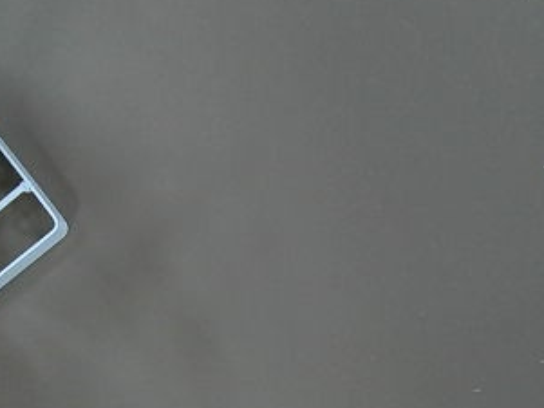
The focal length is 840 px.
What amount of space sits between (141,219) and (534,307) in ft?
0.613

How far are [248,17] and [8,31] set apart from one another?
0.119 metres

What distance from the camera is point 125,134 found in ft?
1.347

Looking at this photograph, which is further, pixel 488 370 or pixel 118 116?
pixel 118 116

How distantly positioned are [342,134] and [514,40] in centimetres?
9.1

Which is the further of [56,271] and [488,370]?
[56,271]

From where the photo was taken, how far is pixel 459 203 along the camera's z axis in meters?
0.391

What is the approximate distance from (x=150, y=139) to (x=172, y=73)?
0.112 feet

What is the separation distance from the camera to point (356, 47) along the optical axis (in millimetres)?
409

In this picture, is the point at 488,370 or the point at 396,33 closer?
the point at 488,370

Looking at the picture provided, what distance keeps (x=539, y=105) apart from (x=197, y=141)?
160 mm

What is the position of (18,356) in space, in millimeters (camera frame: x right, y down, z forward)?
(-121, 73, 396)

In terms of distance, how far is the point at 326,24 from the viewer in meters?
0.412

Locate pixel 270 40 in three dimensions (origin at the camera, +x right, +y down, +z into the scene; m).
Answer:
(-0.001, -0.078, 0.413)

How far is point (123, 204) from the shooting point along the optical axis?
404mm

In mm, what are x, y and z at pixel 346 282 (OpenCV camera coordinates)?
(34, 37, 389)

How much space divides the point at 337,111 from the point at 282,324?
104 millimetres

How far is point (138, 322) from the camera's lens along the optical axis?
394 millimetres

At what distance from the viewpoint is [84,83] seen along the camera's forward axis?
0.417m

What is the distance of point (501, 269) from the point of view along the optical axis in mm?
384

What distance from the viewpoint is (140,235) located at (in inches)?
15.79
